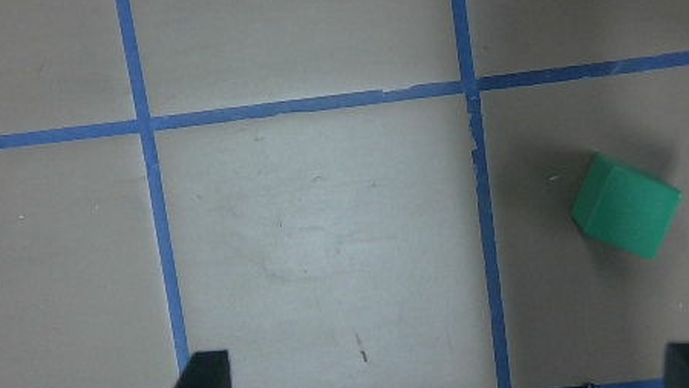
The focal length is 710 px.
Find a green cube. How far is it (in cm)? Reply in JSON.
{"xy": [625, 207], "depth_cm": 46.2}
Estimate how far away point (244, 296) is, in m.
0.54
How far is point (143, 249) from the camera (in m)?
0.54
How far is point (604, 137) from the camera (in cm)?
50.9
